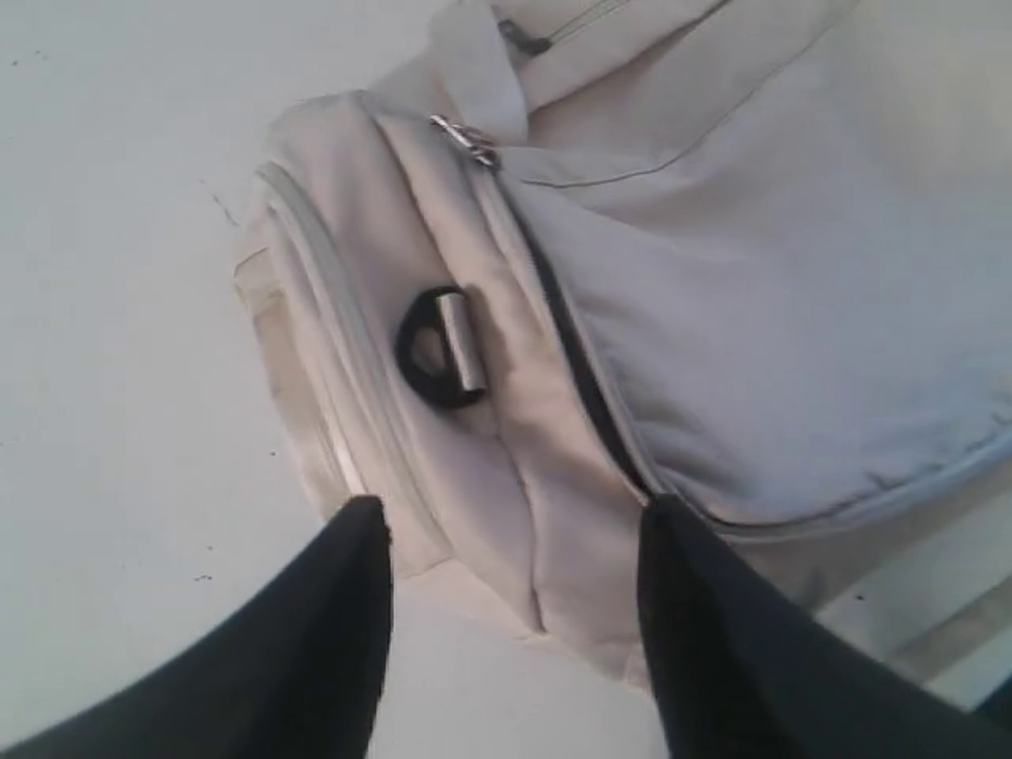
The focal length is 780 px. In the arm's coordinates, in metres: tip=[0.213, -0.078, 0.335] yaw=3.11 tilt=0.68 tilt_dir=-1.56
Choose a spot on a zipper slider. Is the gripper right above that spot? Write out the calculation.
Zipper slider: pixel (472, 141)
Spot straight below the gripper: (523, 580)
Gap right in the image: about -0.019 m
Gap up in the image: about 0.165 m
Image right, in the arm's axes = (cos(yaw), sin(yaw)) = (cos(3.11), sin(3.11)) = (-1.000, 0.032)
Image up, in the arm's axes = (-sin(yaw), cos(yaw)) = (-0.032, -1.000)
Move = gap right * image right + gap up * image up = -0.019 * (-1.000, 0.032) + 0.165 * (-0.032, -1.000) = (0.014, -0.166) m
New position = tip + move = (0.213, -0.078) + (0.014, -0.166) = (0.227, -0.244) m
Distance to move = sqrt(0.014^2 + (-0.166)^2) = 0.167 m
Lined up (within 0.02 m)? 0.167 >= 0.02, so no
